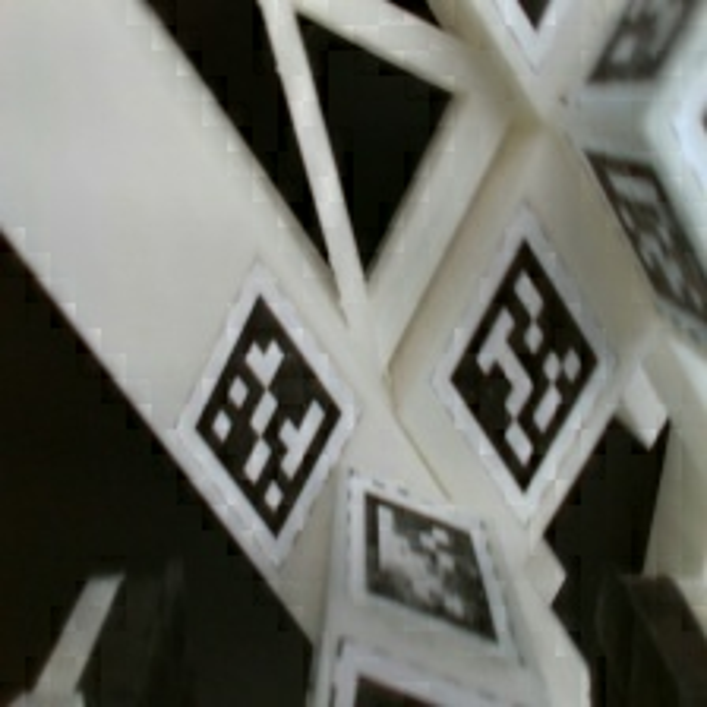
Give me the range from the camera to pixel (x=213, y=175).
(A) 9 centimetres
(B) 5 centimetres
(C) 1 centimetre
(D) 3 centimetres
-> (A) 9 centimetres
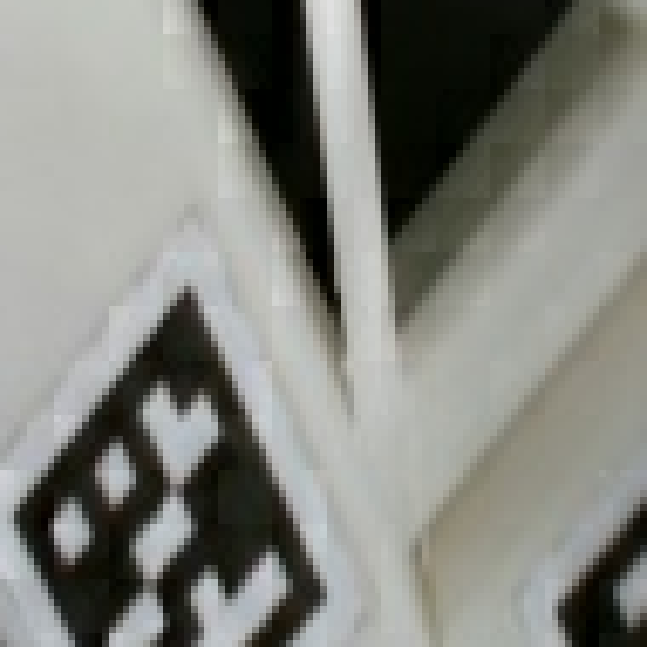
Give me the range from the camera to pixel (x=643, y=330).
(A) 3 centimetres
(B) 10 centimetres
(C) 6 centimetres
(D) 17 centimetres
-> (B) 10 centimetres
